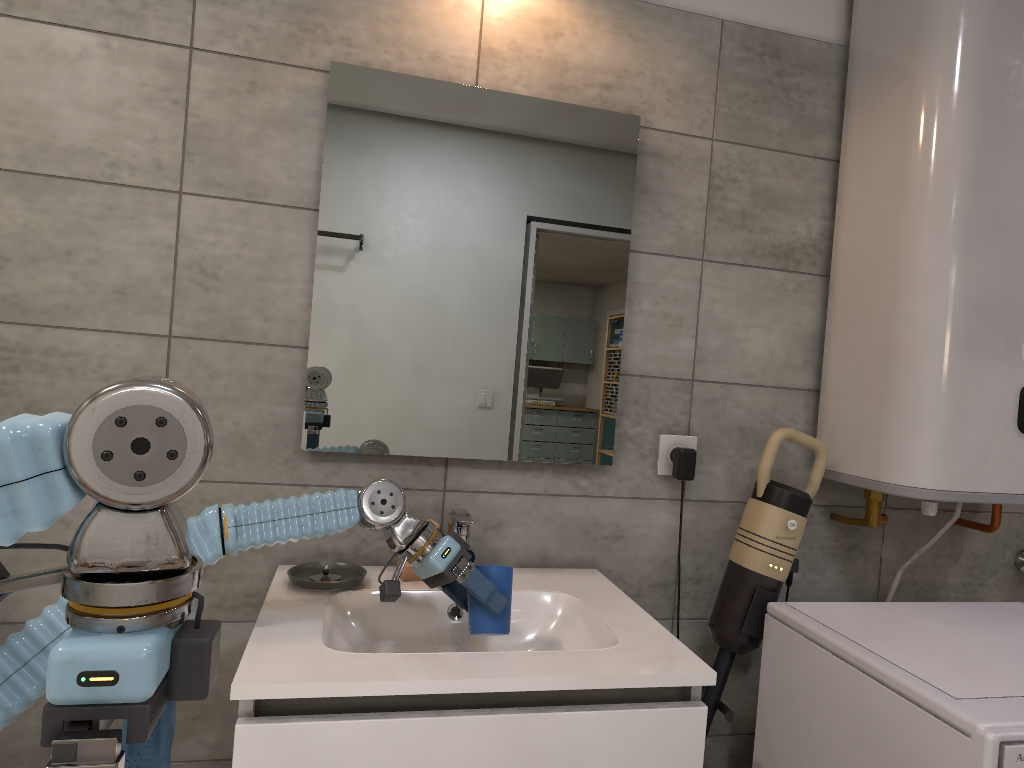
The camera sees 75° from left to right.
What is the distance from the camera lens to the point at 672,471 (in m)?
1.351

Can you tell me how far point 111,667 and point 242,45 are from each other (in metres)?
1.151

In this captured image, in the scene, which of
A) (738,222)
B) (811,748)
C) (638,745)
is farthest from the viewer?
(738,222)

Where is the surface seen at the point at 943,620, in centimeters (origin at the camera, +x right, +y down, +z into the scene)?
(77.5, 42.5, 119.6)

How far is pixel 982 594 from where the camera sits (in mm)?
1572

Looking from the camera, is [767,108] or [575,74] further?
[767,108]

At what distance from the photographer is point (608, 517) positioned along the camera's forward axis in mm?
1354

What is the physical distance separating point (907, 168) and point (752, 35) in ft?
1.404

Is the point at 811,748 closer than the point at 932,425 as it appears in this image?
Yes

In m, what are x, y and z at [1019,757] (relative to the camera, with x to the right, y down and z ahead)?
(0.612, 0.450, 0.803)

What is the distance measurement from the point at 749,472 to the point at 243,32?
1.295m

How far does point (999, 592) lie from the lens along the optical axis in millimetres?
1583

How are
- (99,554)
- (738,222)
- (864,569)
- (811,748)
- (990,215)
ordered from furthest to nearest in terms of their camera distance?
(864,569)
(738,222)
(990,215)
(811,748)
(99,554)

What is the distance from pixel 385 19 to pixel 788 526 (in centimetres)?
120.9

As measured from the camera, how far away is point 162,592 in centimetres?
35.7

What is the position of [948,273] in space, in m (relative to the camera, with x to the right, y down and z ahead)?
(0.787, -0.199, 1.200)

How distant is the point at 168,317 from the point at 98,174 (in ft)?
0.860

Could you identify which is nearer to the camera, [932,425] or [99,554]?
[99,554]

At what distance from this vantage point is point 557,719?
0.849m

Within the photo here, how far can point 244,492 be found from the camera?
1.196 meters

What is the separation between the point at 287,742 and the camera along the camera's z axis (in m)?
0.775

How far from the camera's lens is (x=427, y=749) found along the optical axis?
81.2 centimetres

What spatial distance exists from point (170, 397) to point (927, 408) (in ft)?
4.158
